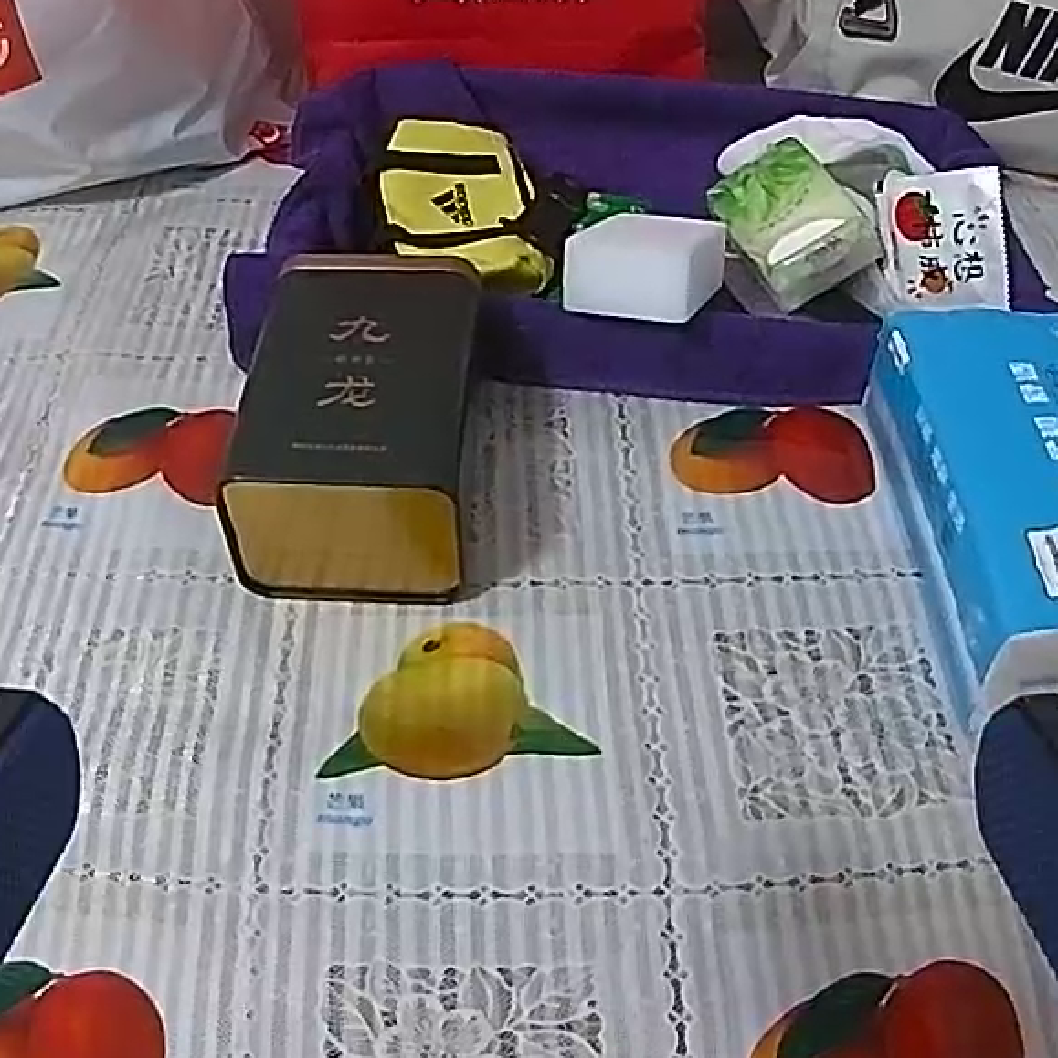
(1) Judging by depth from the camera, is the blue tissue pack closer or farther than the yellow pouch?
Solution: Closer.
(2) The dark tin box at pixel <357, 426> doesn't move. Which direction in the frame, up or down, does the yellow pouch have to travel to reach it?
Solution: Down.
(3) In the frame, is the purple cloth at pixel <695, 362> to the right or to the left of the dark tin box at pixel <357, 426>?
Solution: Right.
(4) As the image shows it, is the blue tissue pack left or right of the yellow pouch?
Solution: Right.
